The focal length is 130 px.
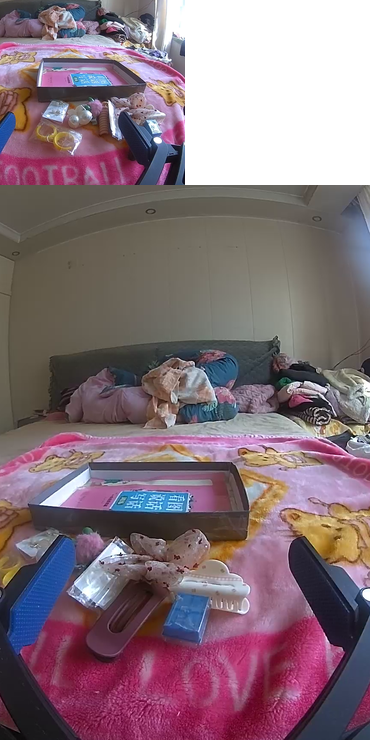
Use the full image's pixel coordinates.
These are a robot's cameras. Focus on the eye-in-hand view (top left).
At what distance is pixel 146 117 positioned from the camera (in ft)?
0.840

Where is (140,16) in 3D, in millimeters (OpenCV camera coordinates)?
(983, -1361, 1920)

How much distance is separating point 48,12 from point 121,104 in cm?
128.8

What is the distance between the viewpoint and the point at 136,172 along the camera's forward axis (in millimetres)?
169

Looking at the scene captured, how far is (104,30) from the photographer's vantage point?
1748 millimetres

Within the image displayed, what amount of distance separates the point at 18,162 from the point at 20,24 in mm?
1461

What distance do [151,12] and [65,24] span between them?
5.493ft

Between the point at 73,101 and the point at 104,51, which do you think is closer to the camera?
the point at 73,101

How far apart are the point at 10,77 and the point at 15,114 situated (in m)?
0.193

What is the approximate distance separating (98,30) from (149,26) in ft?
3.122

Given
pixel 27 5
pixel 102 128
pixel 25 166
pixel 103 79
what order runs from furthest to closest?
pixel 27 5 > pixel 103 79 > pixel 102 128 > pixel 25 166

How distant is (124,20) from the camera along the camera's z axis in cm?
183.5

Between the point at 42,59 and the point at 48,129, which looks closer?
the point at 48,129

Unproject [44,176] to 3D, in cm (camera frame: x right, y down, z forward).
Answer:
(-6.2, 12.6, 14.3)

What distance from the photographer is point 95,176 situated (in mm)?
159

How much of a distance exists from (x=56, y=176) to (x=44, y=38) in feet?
3.891

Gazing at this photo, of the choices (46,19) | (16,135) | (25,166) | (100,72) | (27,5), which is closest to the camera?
(25,166)

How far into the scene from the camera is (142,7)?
1.982 meters

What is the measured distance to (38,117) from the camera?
22.9cm

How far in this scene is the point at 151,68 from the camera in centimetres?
61.2

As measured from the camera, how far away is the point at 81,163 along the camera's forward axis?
0.572 feet

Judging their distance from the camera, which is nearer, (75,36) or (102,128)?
(102,128)

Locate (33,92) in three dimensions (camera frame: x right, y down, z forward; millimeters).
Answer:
(-151, 3, 295)
